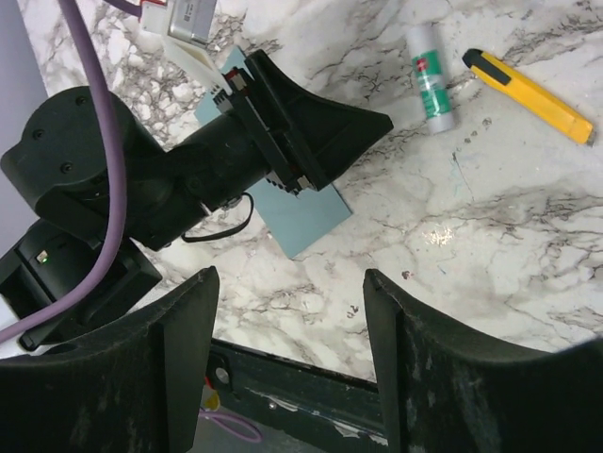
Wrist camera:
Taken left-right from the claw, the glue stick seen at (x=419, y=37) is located 9.8 centimetres to the right.
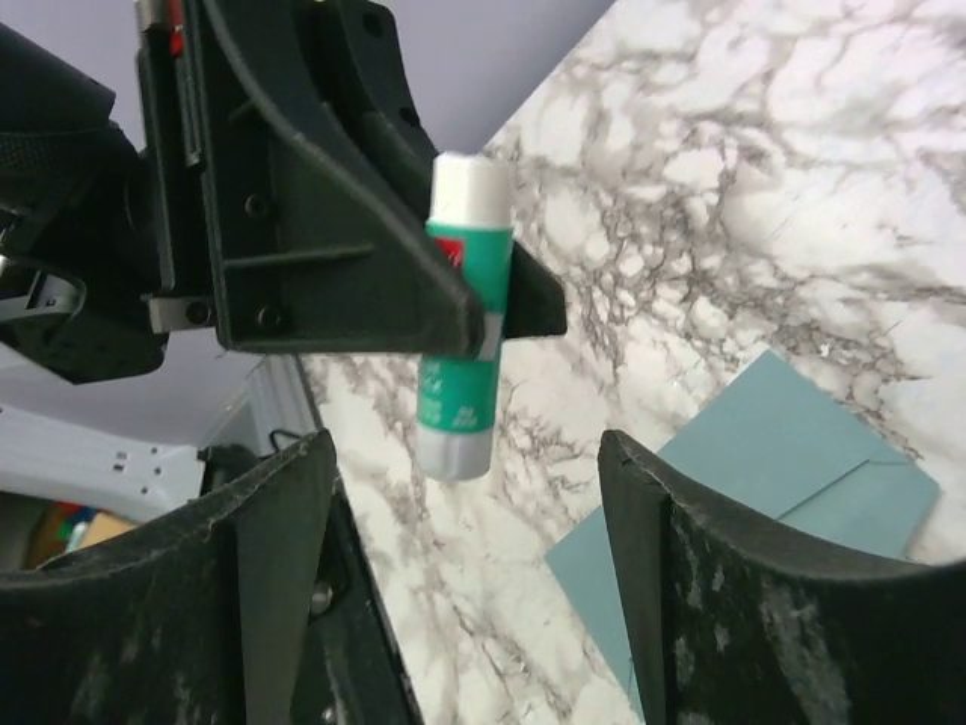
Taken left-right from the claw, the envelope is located 19.0 centimetres to the right.
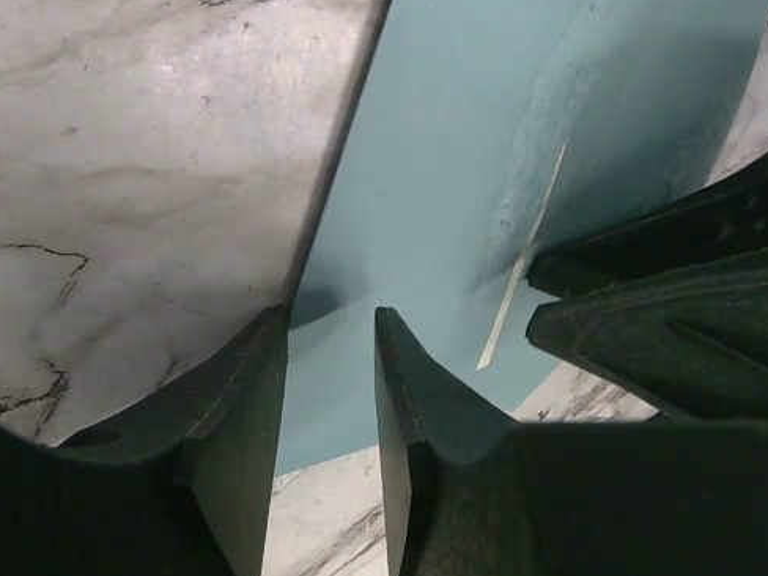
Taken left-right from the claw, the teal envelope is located 6.6 centimetres to the right.
